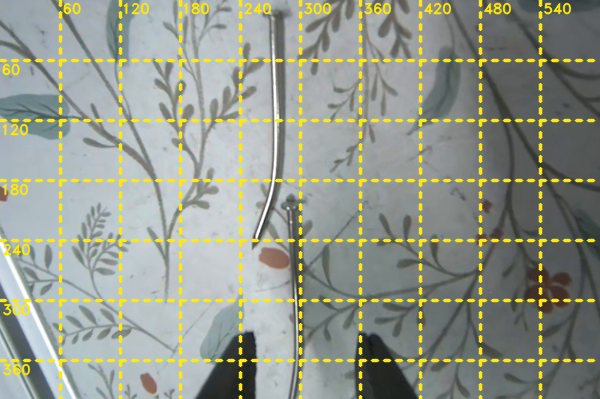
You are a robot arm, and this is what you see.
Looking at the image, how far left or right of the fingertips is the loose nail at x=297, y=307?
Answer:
Roughly 0.2 inches left.
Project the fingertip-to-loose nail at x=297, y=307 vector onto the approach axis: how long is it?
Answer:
Still 0.9 inches.
